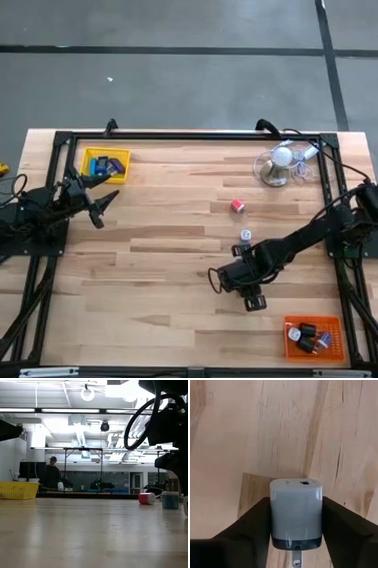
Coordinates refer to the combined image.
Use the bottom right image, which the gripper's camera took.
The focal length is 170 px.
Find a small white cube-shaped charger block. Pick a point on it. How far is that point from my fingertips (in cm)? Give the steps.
Where the fingertips would meet: pixel (299, 503), depth ≈ 10.9 cm
Small white cube-shaped charger block: pixel (296, 512), depth ≈ 8.8 cm
Forward = object depth - fingertip depth = 8.8 - 10.9 = -2.1 cm
Right of the fingertips ≈ -0.3 cm
Down from the fingertips ≈ 0.1 cm
Straight-line distance = sqrt(forward^2 + right^2 + down^2) = sqrt((-2.1)^2 + (-0.3)^2 + 0.1^2) = 2.1 cm
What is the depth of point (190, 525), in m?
0.13
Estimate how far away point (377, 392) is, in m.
0.10
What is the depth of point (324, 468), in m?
0.11
